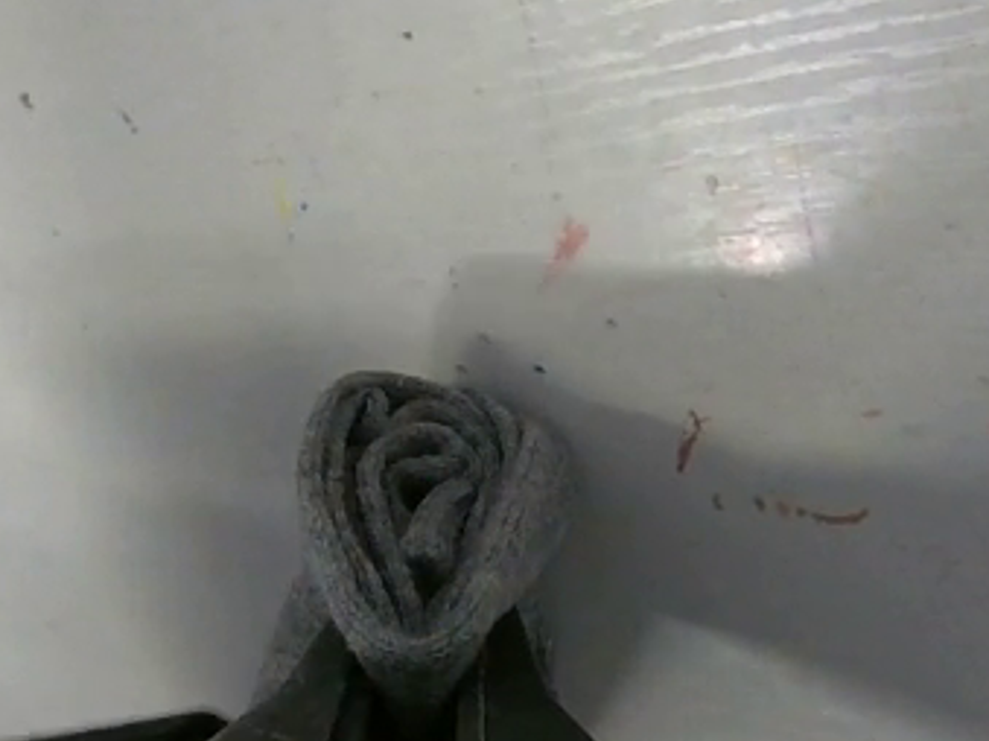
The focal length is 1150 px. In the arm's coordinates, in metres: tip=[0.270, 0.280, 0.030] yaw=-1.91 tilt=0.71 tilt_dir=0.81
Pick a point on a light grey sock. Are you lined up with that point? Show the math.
Light grey sock: at (433, 488)
Spot straight below the gripper: (524, 541)
Error right in the image ≈ 0.002 m
Error up in the image ≈ 0.022 m
Image right, in the arm's axes = (cos(yaw), sin(yaw)) = (cos(-1.91), sin(-1.91)) = (-0.333, -0.943)
Image up, in the arm's axes = (-sin(yaw), cos(yaw)) = (0.943, -0.333)
Move = error right × image right + error up × image up = 0.002 × (-0.333, -0.943) + 0.022 × (0.943, -0.333) = (0.020, -0.009) m
Goal = tip + move = (0.270, 0.280) + (0.020, -0.009) = (0.290, 0.271) m
Length of the move = √(0.020² + (-0.009)²) = 0.022 m
Lined up (within 0.02 m)? 0.022 ≥ 0.02, so no
